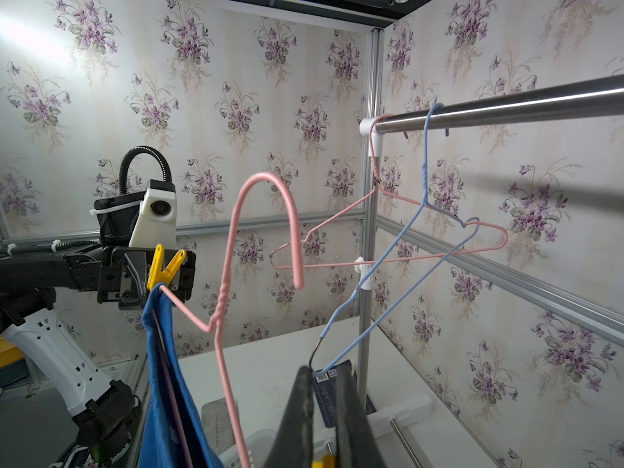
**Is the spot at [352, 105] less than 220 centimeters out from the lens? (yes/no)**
Yes

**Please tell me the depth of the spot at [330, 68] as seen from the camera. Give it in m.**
0.827

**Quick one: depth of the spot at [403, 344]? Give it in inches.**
34.3

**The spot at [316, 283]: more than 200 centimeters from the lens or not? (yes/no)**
No

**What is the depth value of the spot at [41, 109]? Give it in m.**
0.652

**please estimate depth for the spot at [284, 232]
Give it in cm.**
93.1

